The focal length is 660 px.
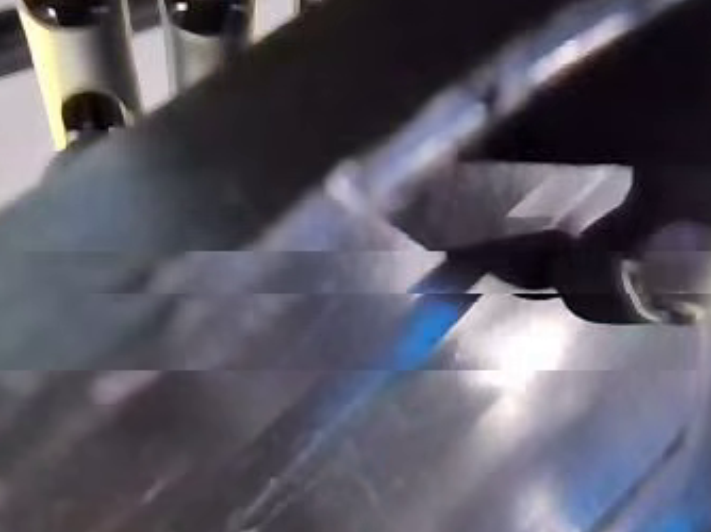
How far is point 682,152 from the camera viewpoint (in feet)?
0.222

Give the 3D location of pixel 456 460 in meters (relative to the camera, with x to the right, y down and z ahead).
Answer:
(0.018, 0.035, 0.119)

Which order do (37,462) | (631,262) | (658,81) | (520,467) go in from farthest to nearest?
(520,467), (631,262), (658,81), (37,462)

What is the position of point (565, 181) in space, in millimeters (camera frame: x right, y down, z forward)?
(24, -9, 82)

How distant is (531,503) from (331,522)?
0.173 feet

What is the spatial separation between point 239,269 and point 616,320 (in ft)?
0.220

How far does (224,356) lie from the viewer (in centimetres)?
5.0

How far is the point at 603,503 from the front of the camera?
0.505ft

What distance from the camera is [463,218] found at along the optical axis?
0.078 metres

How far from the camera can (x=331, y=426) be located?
96 millimetres

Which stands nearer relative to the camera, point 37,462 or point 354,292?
point 37,462

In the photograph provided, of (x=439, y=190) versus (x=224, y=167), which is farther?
(x=439, y=190)

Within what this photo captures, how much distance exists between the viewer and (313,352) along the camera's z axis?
70 mm

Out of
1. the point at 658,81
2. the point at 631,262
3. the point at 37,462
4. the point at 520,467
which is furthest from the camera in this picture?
the point at 520,467

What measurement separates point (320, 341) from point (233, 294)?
0.021 m

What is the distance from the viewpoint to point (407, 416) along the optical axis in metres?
0.108

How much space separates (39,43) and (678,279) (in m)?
0.097

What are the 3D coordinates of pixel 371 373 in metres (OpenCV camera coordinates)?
(0.002, 0.014, 0.086)

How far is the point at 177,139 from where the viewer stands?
53 millimetres

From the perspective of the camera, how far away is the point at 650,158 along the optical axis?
0.069 m

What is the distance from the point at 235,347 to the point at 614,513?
141 millimetres

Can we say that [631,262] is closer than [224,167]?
No

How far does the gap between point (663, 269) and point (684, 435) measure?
3.89 inches
